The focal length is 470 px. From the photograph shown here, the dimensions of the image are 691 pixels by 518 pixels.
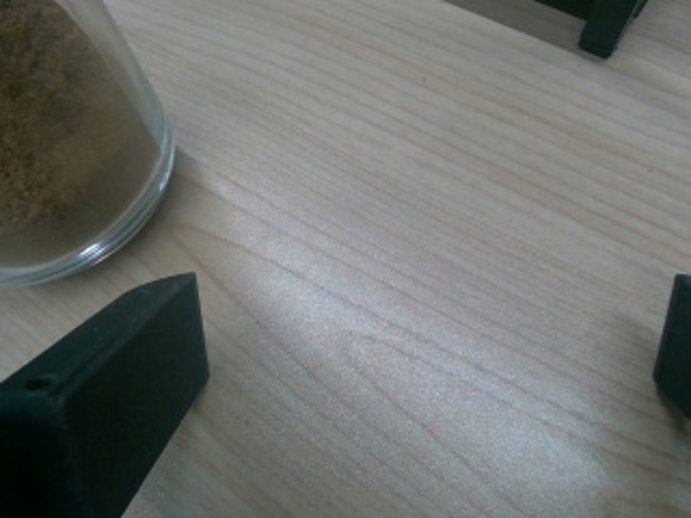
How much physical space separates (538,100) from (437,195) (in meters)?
0.052

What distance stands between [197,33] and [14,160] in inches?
3.96

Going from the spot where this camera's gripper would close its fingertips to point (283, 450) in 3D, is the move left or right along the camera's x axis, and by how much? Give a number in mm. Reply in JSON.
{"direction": "left", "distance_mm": 33}

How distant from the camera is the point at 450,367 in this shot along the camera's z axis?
0.117 meters

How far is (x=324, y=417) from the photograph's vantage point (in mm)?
115

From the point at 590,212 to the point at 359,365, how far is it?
81 mm

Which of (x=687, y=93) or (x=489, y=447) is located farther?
(x=687, y=93)

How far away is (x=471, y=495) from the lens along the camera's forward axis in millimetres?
103

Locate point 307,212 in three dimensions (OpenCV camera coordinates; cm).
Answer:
(-1.1, -1.4, 14.0)

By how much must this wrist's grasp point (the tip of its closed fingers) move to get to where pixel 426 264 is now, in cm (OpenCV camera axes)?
(0.4, -0.5, 1.9)

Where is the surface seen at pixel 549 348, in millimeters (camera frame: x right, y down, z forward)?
(53, 23, 117)

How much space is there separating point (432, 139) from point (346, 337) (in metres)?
0.070

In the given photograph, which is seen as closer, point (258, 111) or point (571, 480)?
point (571, 480)

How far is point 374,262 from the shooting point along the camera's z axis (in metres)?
0.132

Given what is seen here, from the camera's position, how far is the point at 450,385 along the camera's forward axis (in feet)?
0.379

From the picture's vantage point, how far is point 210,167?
0.149 meters

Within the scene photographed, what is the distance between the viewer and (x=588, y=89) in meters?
0.152

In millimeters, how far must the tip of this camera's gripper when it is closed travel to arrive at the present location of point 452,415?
32

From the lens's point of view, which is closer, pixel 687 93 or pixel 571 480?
pixel 571 480

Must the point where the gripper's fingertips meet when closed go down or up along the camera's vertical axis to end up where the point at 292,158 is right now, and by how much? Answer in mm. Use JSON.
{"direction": "up", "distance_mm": 38}

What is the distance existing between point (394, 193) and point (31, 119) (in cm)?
8.8

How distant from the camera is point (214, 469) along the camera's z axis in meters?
0.111

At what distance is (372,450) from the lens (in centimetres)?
11.0

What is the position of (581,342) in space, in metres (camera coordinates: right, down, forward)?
(0.062, 0.022, 0.117)

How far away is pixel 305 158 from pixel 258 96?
0.107 ft
